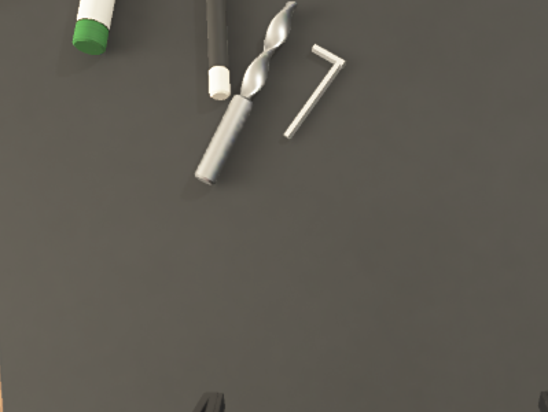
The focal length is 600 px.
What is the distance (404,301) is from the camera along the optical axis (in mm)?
235

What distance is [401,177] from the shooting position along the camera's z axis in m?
0.25

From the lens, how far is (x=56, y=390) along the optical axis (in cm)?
25.8

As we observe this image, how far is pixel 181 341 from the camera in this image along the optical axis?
0.25 meters

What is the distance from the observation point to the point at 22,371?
264mm

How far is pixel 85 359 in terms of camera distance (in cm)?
25.9

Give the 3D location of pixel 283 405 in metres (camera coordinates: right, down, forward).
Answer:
(0.004, 0.079, 0.235)

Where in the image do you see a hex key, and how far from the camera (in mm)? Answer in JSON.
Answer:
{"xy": [320, 88], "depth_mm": 265}

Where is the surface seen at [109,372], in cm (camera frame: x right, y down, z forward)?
(-6.9, 7.0, 25.5)

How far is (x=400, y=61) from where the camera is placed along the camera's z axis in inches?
10.38

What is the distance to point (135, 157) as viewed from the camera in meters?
0.28
